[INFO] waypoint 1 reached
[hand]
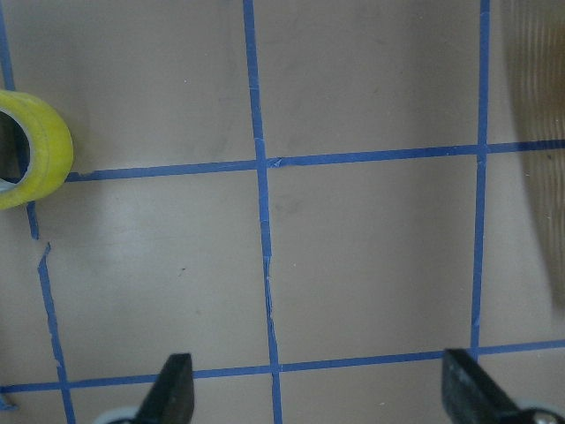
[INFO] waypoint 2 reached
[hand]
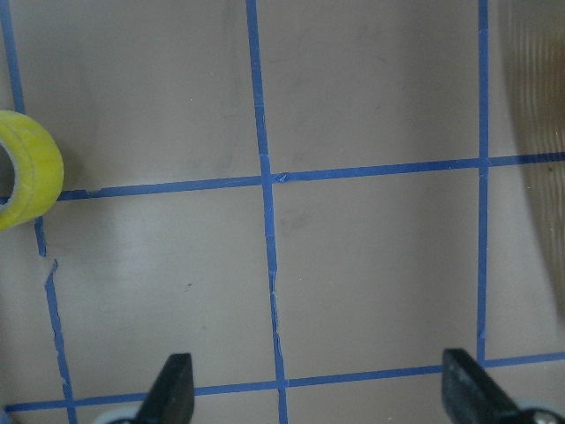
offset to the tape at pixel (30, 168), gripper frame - 24.4 cm left, 7.8 cm up, 21.9 cm forward
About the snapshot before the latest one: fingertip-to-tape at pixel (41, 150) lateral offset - 23.4 cm left
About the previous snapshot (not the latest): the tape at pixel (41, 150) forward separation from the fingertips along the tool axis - 22.2 cm
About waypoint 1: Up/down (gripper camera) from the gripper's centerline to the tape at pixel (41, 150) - up
